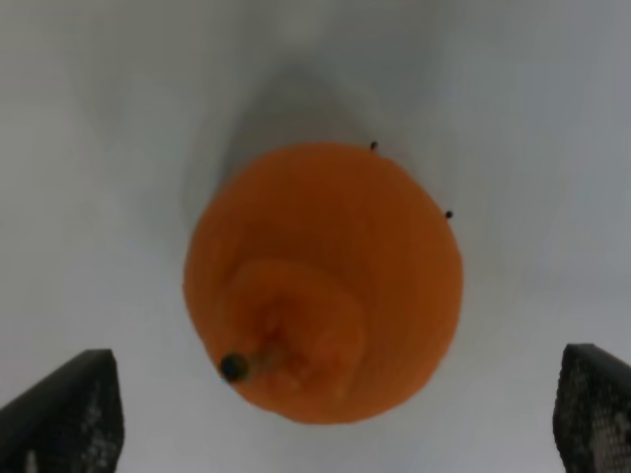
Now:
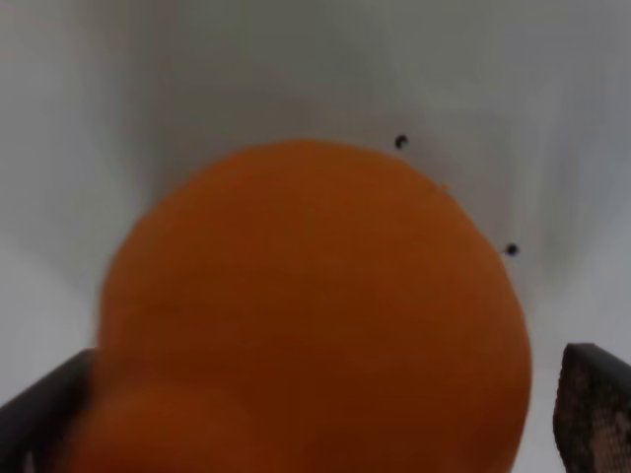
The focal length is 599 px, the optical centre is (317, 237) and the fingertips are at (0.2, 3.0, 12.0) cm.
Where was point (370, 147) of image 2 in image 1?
[353, 143]
